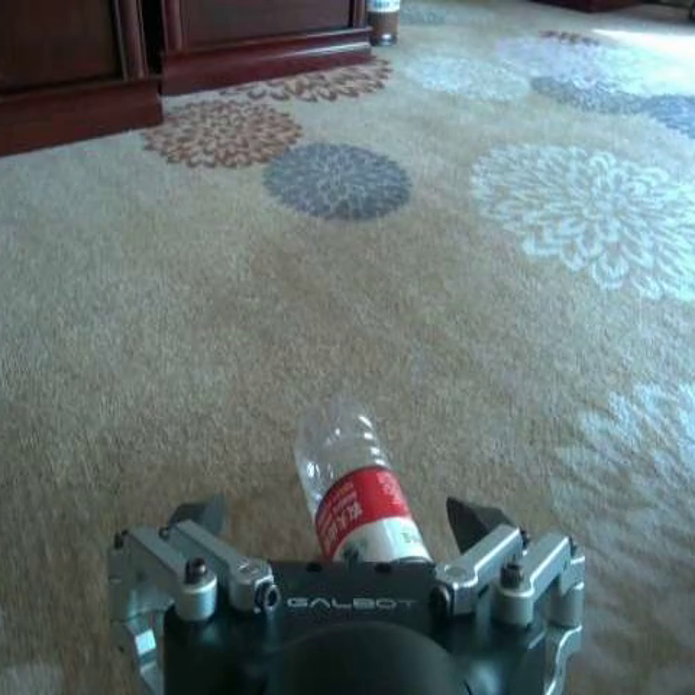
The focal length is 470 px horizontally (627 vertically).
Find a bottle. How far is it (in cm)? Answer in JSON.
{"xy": [356, 506], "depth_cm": 30.1}
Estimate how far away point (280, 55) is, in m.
1.124
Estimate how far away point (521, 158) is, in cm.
87.3
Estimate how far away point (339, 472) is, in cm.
32.3
